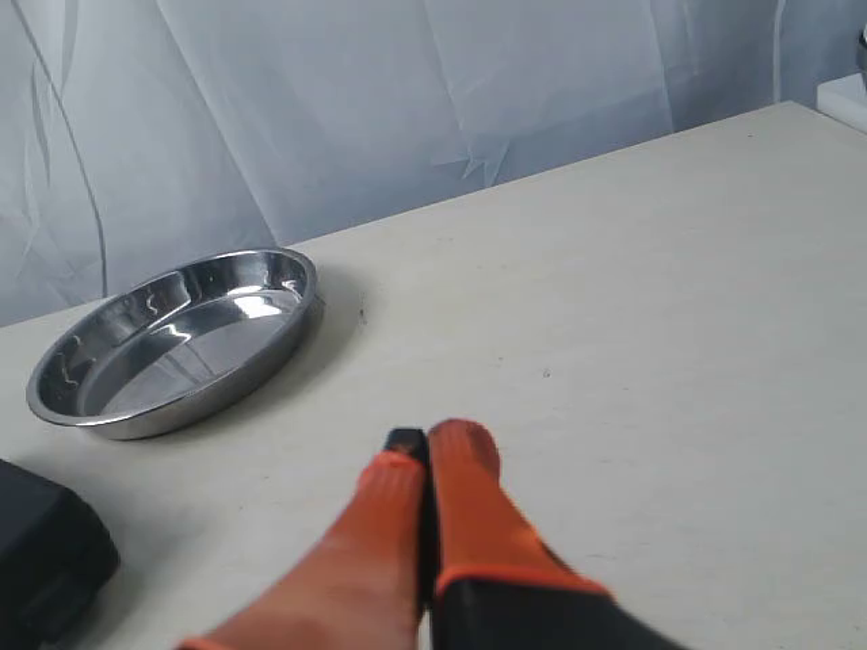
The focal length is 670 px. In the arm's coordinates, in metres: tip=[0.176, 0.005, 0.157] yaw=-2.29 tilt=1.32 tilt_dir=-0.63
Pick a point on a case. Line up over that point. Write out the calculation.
Case: pixel (42, 555)
Going straight down, the gripper lands: below the picture
Error right in the picture: about -0.248 m
Error up in the picture: about 0.124 m
Picture right, in the arm's axes = (cos(yaw), sin(yaw)) = (cos(-2.29), sin(-2.29)) = (-0.659, -0.752)
Picture up, in the arm's axes = (-sin(yaw), cos(yaw)) = (0.752, -0.659)
Move = error right * picture right + error up * picture up = -0.248 * (-0.659, -0.752) + 0.124 * (0.752, -0.659) = (0.257, 0.105) m
Goal = tip + move = (0.176, 0.005) + (0.257, 0.105) = (0.433, 0.110) m
Length of the move = sqrt(0.257^2 + 0.105^2) = 0.278 m
Lined up already (within 0.02 m)? 0.278 >= 0.02, so no
